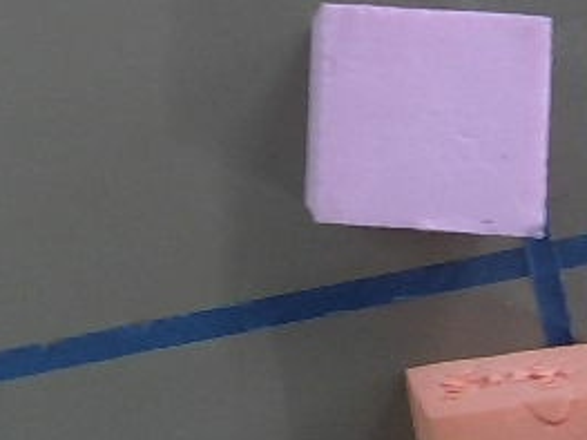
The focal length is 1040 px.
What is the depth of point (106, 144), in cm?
34.1
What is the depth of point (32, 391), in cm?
34.0
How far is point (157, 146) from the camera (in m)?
0.34
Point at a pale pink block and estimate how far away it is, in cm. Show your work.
Pixel: (427, 94)
Opposite edges: (311, 113), (547, 126)
Span in the image = sqrt((547 - 311)^2 + (126 - 113)^2) = 236 px
Real span: about 6.4 cm
Distance from the camera = focal length * real span / span in the image = 1040 * 6.4 / 236 = 28.2 cm
